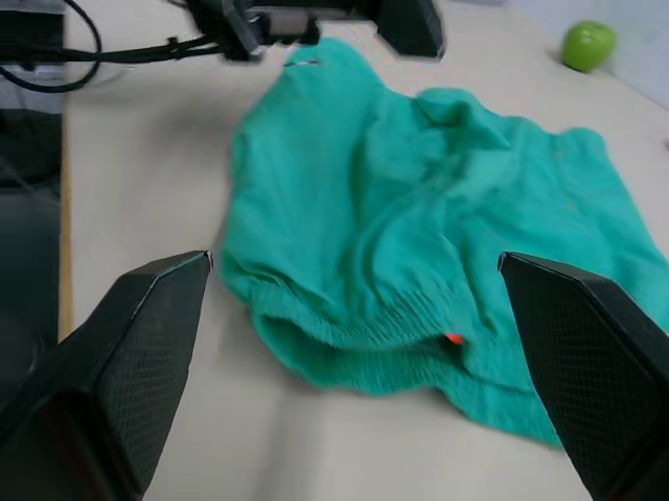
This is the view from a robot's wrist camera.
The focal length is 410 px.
How far is the small red-orange tag located at column 454, row 339 to the surface at column 320, row 252 in mm? Format: JSON
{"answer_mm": 81}

The small red-orange tag located at column 454, row 339 further away than the surface at column 494, row 138? Format: JSON
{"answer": false}

What's farther from the viewpoint: the surface at column 310, row 181 or the surface at column 576, row 390? Format: JSON
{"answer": "surface at column 310, row 181"}

Estimate the camera's range to the surface at column 460, row 161. Answer in mm. Format: JSON
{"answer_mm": 298}

Guess how far the surface at column 249, row 409 is from the lens. Answer in mm. Format: JSON
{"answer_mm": 177}

Estimate the real-world distance between the surface at column 494, row 138 and the surface at column 576, row 390. Answer in mm. Format: JSON
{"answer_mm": 272}

